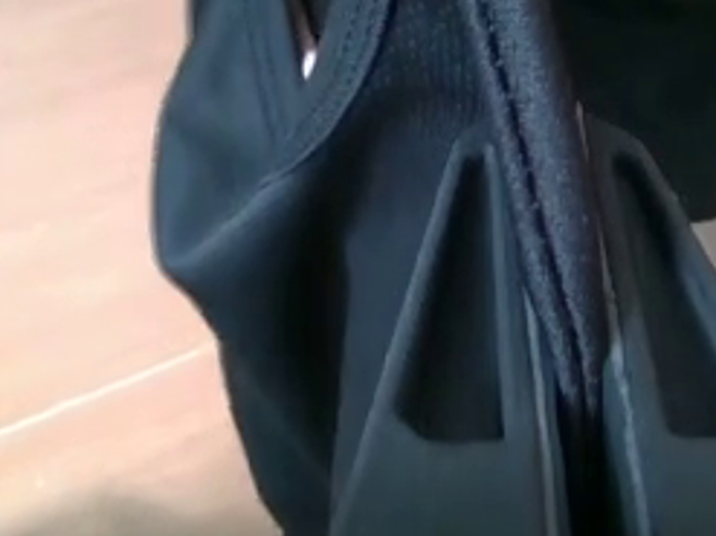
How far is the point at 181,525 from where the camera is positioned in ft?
4.080

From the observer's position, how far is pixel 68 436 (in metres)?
1.299

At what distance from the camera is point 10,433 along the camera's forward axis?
1299 millimetres

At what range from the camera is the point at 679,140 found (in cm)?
60.3

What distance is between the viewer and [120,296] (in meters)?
1.405

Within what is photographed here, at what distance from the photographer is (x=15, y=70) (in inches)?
63.56

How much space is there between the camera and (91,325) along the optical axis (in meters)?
1.381
